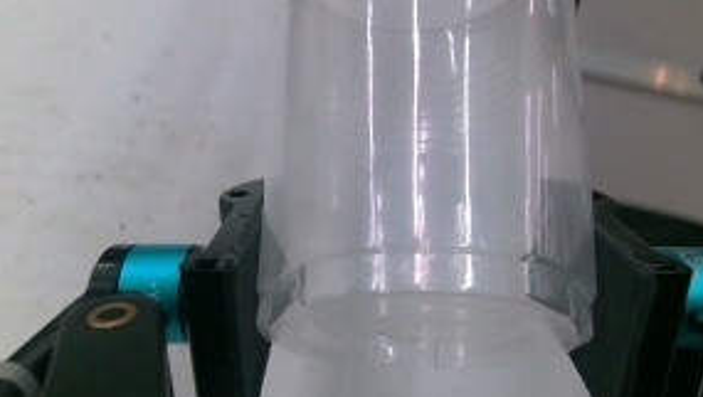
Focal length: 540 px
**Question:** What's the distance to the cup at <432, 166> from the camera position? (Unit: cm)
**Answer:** about 7.8 cm

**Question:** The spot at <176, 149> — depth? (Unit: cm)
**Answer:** about 23.4 cm

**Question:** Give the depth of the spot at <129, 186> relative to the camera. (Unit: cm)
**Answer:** about 22.1 cm

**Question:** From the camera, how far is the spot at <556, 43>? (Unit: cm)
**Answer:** about 8.8 cm

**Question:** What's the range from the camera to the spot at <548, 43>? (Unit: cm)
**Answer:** about 8.7 cm

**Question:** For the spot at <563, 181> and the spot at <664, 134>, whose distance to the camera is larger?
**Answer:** the spot at <664, 134>

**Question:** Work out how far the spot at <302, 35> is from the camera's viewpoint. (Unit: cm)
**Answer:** about 9.1 cm

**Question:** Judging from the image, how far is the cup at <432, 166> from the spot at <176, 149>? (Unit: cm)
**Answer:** about 17.9 cm

